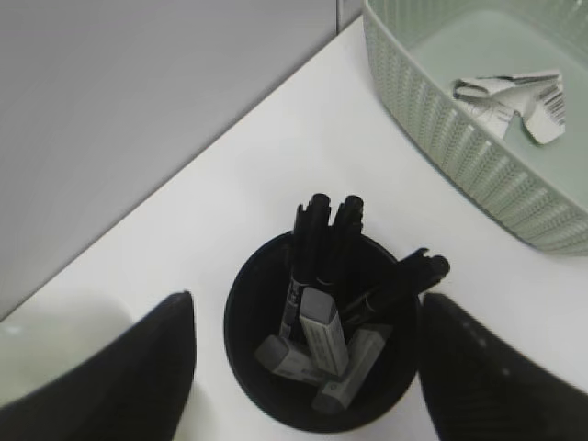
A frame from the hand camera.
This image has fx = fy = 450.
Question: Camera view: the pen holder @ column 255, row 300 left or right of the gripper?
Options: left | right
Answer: left

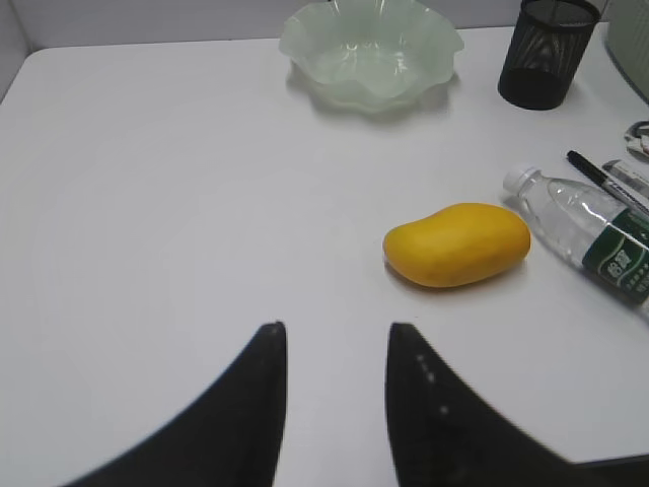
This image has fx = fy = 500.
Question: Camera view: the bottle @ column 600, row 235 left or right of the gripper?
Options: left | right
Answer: right

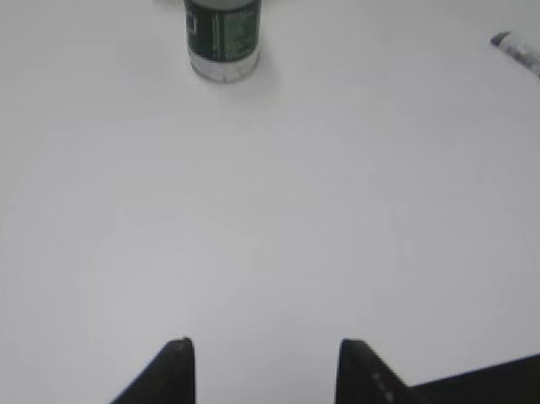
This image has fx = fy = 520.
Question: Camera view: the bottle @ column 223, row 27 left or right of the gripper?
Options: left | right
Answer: left

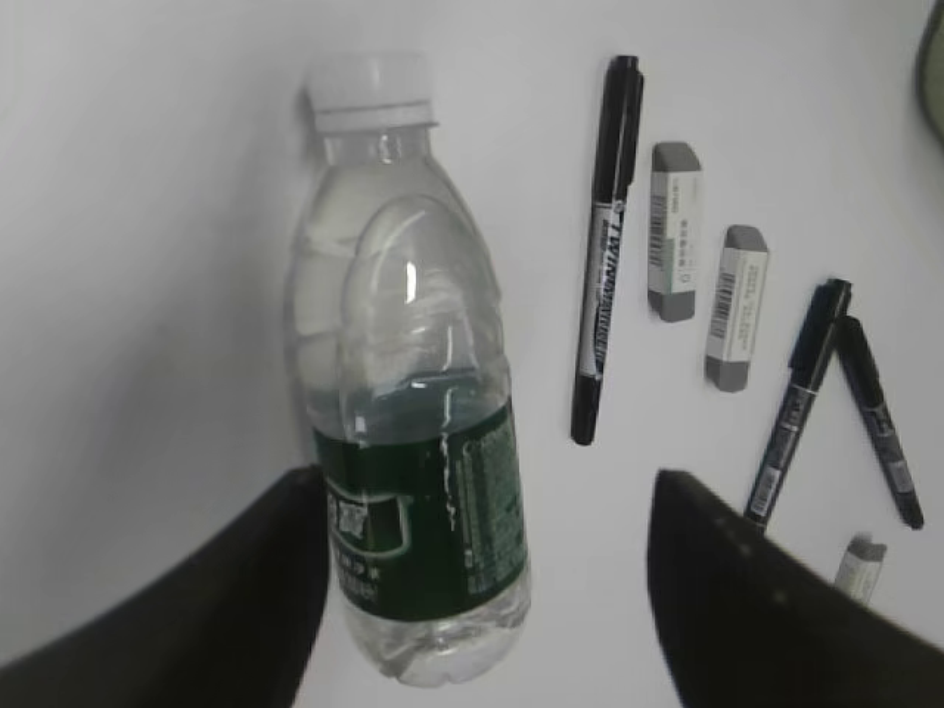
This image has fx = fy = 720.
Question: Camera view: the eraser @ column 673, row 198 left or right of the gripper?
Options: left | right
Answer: right

